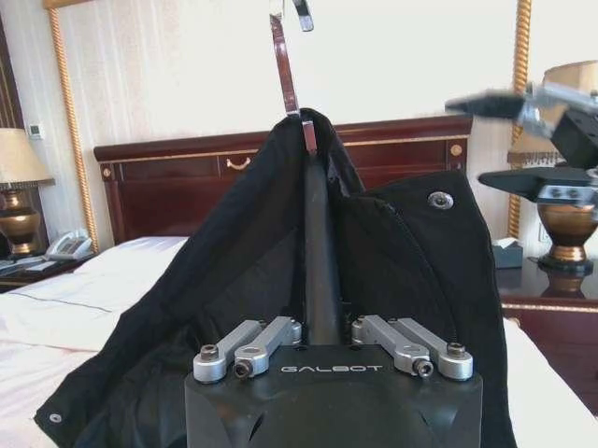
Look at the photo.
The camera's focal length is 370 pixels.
Checking: how far is the point at (134, 162) from the point at (47, 293)? Measure in meters. approx 1.0 metres
What's the range from the camera to the point at (463, 73)? Measure in meters. 1.6 metres from the camera.
When you look at this picture and think about how far things are from the camera, which would you say is nearer, the point at (500, 74) or the point at (38, 305)? The point at (38, 305) is nearer the lens.
The point at (560, 356) vs the point at (134, 162), which is nearer the lens? Going with the point at (560, 356).
What depth would a depth sensor at the camera report for the point at (249, 33)? Measure in meters. Looks like 1.8 metres.
Check whether the distance from the camera to the point at (47, 293) is below 2.6 metres. True or false? true
